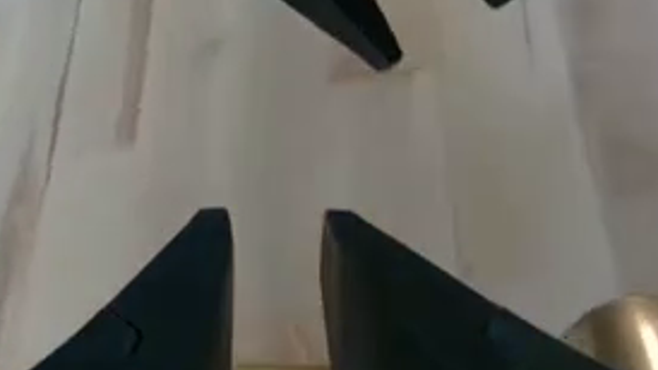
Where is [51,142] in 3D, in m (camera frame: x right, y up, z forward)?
(-0.130, 0.019, 0.350)

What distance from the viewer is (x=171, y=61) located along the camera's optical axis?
0.351m

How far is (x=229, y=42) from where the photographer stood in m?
0.346

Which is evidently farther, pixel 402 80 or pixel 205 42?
pixel 205 42

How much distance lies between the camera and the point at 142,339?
68 millimetres

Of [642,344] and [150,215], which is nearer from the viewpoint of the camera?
[642,344]

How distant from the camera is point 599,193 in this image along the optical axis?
272 mm

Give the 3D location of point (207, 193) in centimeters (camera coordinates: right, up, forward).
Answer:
(-5.0, -0.3, 31.4)

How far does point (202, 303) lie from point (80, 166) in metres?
0.283

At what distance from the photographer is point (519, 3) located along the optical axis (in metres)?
0.311

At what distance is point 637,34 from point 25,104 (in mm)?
269

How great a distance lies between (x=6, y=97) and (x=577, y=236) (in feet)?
0.882

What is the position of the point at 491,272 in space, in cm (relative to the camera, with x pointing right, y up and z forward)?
(5.2, -2.8, 27.0)

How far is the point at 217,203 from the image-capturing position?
0.311 m

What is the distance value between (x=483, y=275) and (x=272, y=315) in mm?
74

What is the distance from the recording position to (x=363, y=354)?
0.287ft

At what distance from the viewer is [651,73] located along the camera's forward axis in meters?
0.285

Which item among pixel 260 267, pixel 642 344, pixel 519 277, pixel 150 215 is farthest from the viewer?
pixel 150 215

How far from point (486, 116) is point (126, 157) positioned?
0.151 m

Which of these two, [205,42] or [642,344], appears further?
[205,42]

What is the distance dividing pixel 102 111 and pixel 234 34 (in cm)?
7.1

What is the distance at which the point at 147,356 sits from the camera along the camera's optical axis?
0.064 metres

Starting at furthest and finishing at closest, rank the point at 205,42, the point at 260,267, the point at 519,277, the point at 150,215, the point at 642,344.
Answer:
the point at 205,42
the point at 150,215
the point at 260,267
the point at 519,277
the point at 642,344
